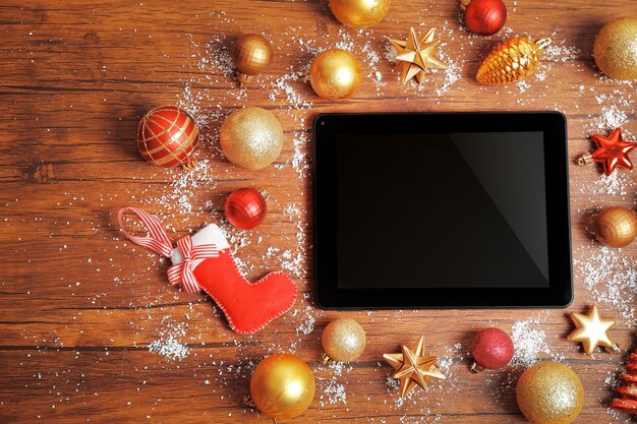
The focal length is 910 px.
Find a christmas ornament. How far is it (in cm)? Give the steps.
Pixel: (218, 275)
Edge pixels: (120, 212), (283, 313)
Span in pixels = √((283 − 120)² + (313 − 212)²) = 192 px
Physical span ≈ 18.3 cm
Distance from the camera = focal length × physical span / span in pixels = 910 × 18.3 / 192 = 86.7 cm
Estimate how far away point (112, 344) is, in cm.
86.7
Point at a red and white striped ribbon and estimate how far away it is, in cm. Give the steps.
Pixel: (167, 247)
Edge pixels: (121, 208), (198, 285)
Span in pixels = √((198 − 121)² + (285 − 208)²) = 109 px
Physical span ≈ 10.3 cm
Distance from the camera = focal length × physical span / span in pixels = 910 × 10.3 / 109 = 86.0 cm
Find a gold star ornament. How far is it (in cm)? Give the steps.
Pixel: (413, 367)
Edge pixels: (383, 358), (444, 374)
Span in pixels = √((444 − 383)² + (374 − 358)²) = 63 px
Physical span ≈ 5.9 cm
Distance from the camera = focal length × physical span / span in pixels = 910 × 5.9 / 63 = 85.2 cm
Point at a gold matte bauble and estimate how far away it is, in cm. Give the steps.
Pixel: (282, 386)
Edge pixels: (256, 406), (308, 366)
Span in pixels = √((308 − 256)² + (406 − 366)²) = 66 px
Physical span ≈ 5.9 cm
Distance from the camera = focal length × physical span / span in pixels = 910 × 5.9 / 66 = 81.3 cm
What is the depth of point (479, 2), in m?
0.864
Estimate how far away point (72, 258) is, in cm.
87.1
